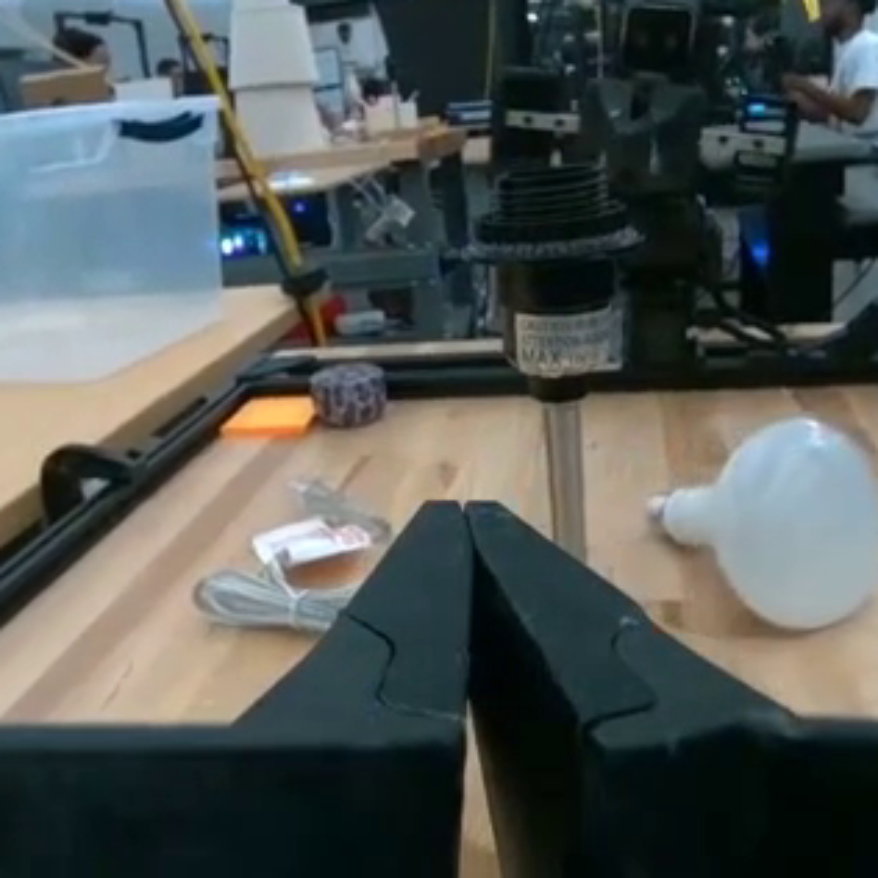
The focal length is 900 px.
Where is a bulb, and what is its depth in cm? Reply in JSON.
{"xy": [790, 518], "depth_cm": 35.8}
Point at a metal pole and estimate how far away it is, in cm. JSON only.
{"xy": [562, 409], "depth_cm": 30.8}
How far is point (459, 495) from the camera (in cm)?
51.1
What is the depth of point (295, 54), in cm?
225.6
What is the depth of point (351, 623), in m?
0.073
